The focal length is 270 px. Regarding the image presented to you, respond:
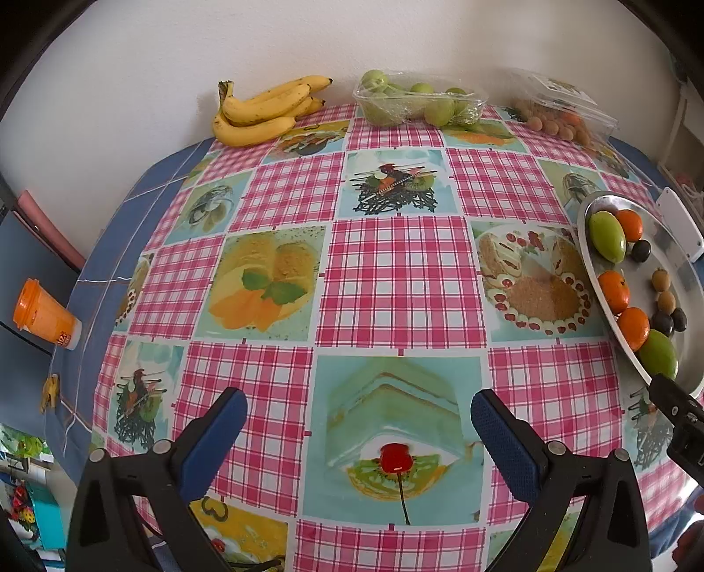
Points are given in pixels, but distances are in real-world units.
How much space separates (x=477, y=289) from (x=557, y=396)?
0.341 feet

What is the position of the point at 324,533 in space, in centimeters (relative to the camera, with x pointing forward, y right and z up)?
(13.2, -2.1, -14.7)

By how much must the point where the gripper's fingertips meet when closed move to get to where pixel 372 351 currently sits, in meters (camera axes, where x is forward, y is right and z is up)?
(0.056, 0.012, 0.006)

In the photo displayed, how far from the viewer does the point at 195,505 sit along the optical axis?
14.6 cm

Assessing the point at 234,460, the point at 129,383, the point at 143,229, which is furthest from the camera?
the point at 143,229

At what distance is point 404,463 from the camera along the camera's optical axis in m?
0.148

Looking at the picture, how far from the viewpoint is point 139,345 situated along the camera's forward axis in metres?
0.226

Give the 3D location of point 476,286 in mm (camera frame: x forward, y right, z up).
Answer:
(197, 94, 18)

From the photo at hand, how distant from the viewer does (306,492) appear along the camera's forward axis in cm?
14.7

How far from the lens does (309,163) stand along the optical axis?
11.96 inches

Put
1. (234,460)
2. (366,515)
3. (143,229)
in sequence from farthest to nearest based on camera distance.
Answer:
(143,229) → (234,460) → (366,515)

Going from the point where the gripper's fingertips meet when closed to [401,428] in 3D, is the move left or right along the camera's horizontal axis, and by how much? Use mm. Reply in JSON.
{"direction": "right", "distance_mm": 29}

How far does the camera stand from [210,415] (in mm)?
79

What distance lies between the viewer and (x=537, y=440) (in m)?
0.064

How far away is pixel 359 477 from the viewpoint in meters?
0.148

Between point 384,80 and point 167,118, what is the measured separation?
1.639 feet

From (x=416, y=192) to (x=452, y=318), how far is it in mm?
141

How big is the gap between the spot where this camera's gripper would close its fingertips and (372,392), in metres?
0.048

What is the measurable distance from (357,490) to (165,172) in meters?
0.660

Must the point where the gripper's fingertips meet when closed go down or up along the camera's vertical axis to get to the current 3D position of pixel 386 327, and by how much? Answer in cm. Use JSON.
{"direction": "up", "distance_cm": 2.2}

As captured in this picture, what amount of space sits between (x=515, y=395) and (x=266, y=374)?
7.06 inches

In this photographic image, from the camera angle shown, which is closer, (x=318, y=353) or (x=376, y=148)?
(x=318, y=353)

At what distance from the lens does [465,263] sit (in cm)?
20.8

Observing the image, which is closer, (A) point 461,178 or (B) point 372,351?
(B) point 372,351

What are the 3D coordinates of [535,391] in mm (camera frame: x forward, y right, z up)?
(152, 124, -57)

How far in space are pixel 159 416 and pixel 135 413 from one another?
0.144ft

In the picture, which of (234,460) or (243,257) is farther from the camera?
(243,257)
